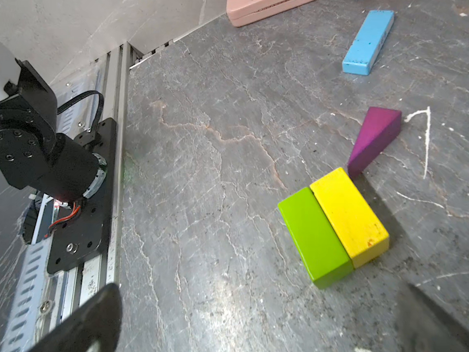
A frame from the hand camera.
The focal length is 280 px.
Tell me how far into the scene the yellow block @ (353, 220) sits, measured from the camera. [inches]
The yellow block @ (353, 220) sits about 7.6 in away.
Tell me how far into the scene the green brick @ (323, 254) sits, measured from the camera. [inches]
The green brick @ (323, 254) sits about 7.4 in away.
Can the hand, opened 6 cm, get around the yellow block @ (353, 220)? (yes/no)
yes
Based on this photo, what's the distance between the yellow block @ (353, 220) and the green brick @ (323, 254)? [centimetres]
Straight line: 3.1 cm.
